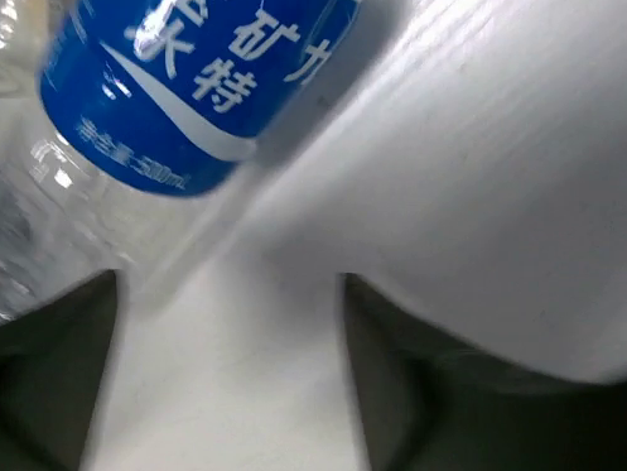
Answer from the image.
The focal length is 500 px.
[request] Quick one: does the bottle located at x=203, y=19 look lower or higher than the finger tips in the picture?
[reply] higher
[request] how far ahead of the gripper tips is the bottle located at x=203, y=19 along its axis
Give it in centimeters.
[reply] approximately 1.7 centimeters
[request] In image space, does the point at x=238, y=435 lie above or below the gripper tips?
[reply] below
